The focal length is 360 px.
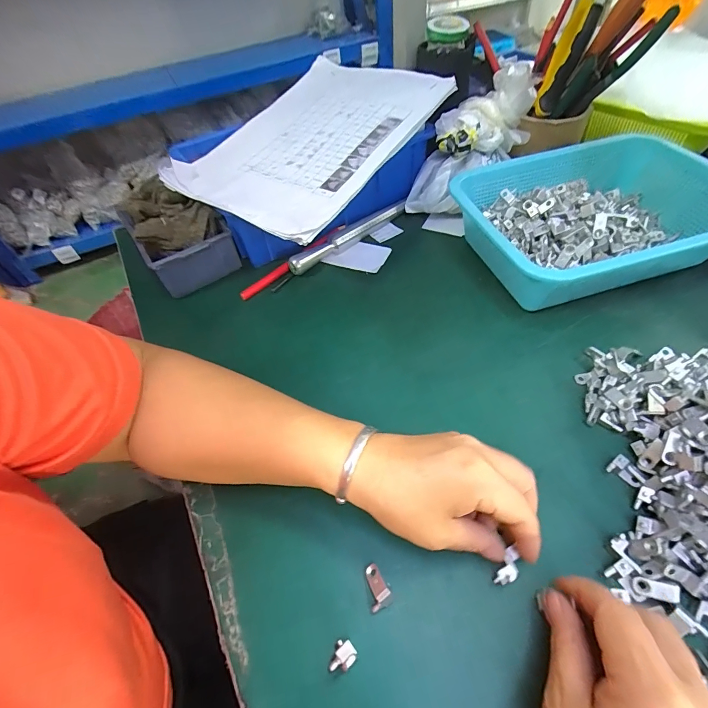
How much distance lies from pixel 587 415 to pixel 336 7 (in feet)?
5.917

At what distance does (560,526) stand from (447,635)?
10.4 centimetres

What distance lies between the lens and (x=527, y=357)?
339 mm

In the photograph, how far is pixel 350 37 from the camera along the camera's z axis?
1636 millimetres

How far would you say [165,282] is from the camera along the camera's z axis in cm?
41.4

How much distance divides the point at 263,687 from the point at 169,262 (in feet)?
1.221

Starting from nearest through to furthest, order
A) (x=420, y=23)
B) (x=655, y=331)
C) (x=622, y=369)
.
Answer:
1. (x=622, y=369)
2. (x=655, y=331)
3. (x=420, y=23)

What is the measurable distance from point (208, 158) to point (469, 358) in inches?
15.62

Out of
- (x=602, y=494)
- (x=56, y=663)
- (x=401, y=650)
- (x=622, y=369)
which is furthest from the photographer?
(x=622, y=369)

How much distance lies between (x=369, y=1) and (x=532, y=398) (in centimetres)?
182.4

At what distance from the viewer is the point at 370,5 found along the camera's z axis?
1469 mm

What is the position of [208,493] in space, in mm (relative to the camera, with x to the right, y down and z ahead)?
(-113, 109, 282)

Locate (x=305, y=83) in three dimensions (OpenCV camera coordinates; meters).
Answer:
(-0.068, -0.379, 0.516)

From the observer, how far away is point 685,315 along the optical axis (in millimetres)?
353

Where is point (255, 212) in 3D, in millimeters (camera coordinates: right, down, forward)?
(-98, -141, 366)

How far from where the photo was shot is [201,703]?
290 millimetres

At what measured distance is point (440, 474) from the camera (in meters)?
0.206

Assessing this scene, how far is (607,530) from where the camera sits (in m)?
0.244

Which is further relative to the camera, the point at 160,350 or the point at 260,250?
the point at 260,250

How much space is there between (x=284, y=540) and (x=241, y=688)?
0.261 feet

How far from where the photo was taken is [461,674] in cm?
20.4

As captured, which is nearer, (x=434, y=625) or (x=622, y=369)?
(x=434, y=625)

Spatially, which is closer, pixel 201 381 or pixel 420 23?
pixel 201 381
